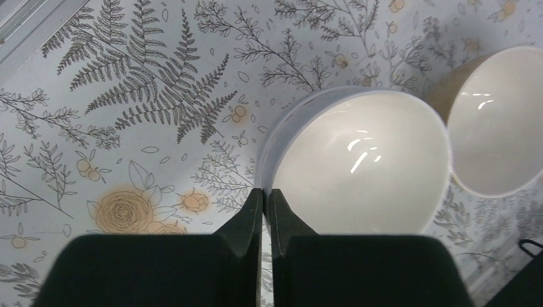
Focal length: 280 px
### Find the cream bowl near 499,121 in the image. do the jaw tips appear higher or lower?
lower

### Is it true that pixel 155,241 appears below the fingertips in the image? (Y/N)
Y

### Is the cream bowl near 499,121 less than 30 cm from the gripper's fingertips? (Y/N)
Y

